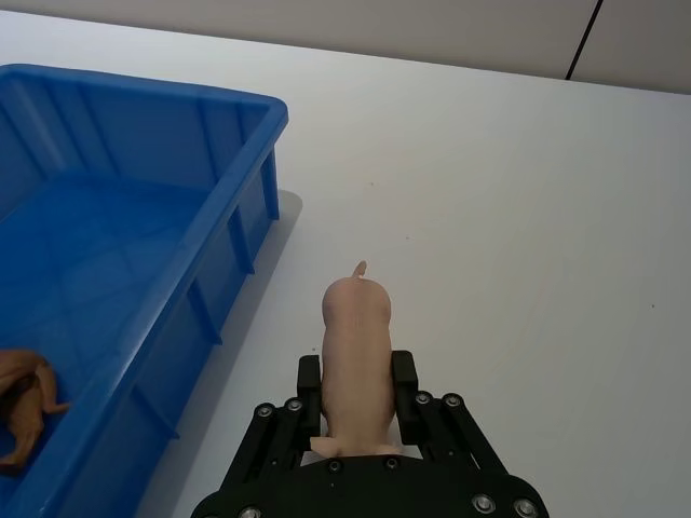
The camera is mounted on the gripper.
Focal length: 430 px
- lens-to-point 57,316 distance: 218mm
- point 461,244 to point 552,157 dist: 135mm
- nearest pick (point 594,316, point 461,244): Point 594,316
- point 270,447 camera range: 129mm
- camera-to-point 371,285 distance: 182mm
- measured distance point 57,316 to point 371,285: 165mm
